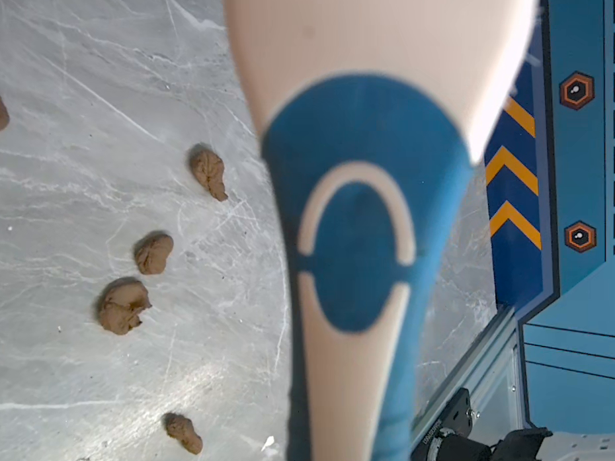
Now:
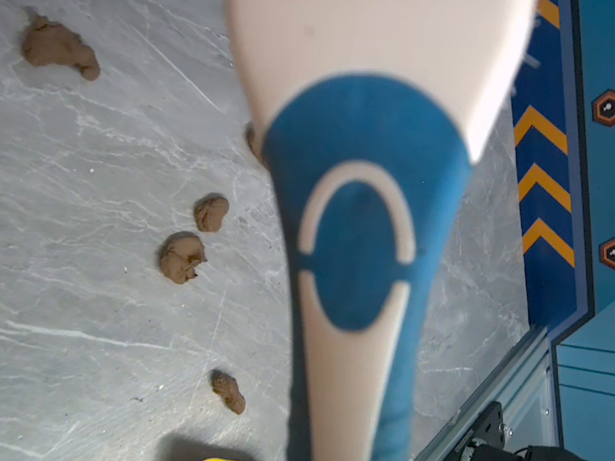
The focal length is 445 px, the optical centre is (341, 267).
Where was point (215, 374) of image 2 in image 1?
[168, 417]
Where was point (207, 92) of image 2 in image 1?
[141, 121]
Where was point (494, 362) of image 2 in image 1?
[461, 350]
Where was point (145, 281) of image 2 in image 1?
[83, 337]
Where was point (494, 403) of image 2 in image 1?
[462, 390]
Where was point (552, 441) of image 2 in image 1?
[518, 416]
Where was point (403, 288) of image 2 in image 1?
moved
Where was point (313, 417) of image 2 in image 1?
on the gripper
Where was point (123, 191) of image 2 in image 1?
[50, 245]
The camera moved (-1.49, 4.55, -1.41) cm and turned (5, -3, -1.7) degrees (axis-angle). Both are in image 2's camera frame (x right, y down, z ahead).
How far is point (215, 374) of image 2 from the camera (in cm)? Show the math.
In image 1: (168, 417)
Lens distortion: small, but non-square pixels can throw off triangulation
Estimated depth: about 29.6 cm
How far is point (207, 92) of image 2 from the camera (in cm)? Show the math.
In image 1: (141, 121)
Lens distortion: small, but non-square pixels can throw off triangulation
Estimated depth: about 28.6 cm
